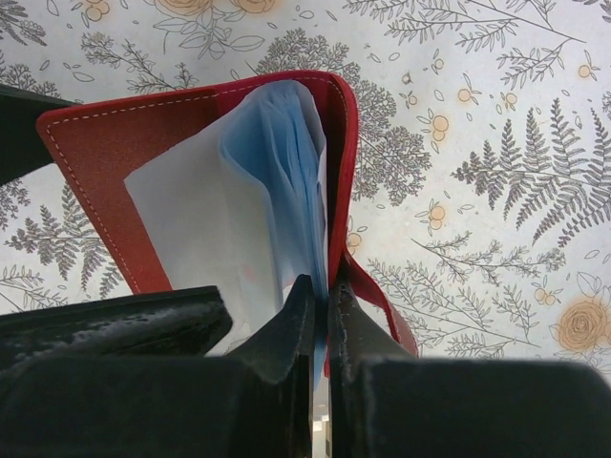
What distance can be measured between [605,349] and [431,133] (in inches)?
8.96

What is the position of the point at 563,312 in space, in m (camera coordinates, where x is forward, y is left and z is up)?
(0.305, -0.198, -0.064)

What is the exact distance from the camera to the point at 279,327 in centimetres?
9.5

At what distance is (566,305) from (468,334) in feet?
0.267

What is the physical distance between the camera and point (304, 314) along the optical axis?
0.104 metres

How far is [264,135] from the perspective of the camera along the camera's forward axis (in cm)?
13.8

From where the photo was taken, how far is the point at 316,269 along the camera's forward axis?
0.121m

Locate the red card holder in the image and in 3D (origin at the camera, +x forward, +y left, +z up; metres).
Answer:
(121, 154), at (0.149, 0.065, 0.026)

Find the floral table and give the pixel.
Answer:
(537,143)

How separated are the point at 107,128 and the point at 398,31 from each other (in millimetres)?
193

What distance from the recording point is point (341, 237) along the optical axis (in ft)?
0.420

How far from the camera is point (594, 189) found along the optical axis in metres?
0.289

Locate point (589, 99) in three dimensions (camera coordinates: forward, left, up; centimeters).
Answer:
(27.7, -19.8, 9.0)

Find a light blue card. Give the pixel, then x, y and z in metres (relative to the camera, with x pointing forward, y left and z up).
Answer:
[284, 162], at (0.131, 0.007, 0.021)

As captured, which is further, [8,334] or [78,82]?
[78,82]

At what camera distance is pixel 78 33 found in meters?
0.242

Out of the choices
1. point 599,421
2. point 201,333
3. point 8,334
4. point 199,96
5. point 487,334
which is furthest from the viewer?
point 487,334

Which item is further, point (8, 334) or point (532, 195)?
point (532, 195)

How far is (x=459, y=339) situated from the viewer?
0.983 ft
